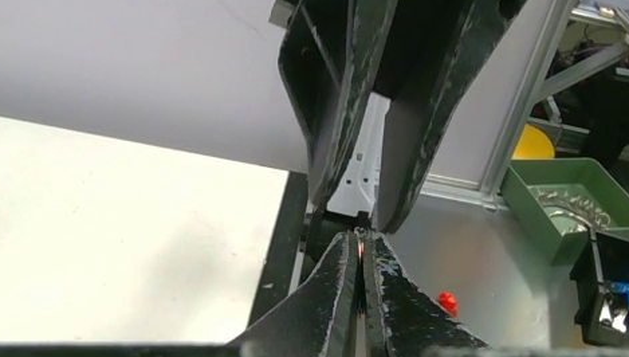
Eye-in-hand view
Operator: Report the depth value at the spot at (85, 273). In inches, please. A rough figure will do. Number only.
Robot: 28
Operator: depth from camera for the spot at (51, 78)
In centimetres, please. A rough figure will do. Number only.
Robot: 98
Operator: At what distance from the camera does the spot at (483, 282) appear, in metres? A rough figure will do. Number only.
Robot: 0.79
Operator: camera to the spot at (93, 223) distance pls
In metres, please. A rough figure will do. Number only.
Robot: 0.79
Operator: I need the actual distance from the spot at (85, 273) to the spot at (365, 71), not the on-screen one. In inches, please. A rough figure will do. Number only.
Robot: 25
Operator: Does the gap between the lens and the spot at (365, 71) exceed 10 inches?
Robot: no
